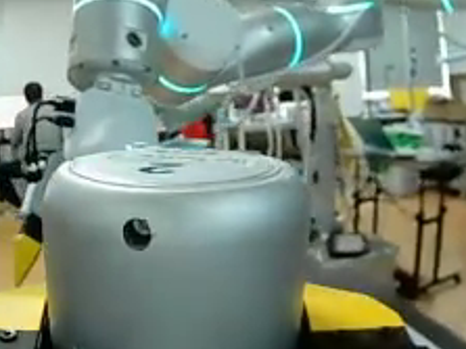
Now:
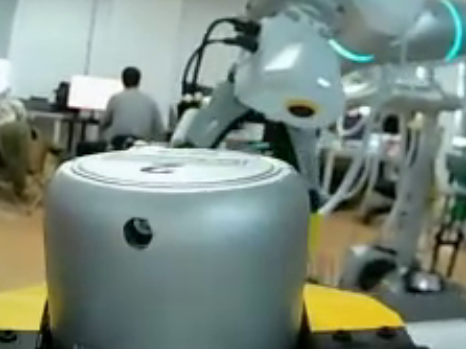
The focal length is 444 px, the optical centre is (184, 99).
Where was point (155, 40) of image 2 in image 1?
[50, 51]
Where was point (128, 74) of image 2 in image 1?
[30, 89]
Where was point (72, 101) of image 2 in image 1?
out of view
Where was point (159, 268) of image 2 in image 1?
moved
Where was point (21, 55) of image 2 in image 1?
out of view
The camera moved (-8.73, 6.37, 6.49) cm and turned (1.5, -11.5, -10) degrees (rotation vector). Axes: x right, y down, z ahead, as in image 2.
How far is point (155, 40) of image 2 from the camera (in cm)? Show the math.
Same point in image 1: (50, 51)
Lens distortion: too large to triangulate
Depth ≈ 493.7 cm
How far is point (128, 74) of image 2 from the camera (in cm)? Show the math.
Same point in image 1: (30, 89)
Lens distortion: too large to triangulate
Depth ≈ 428.0 cm
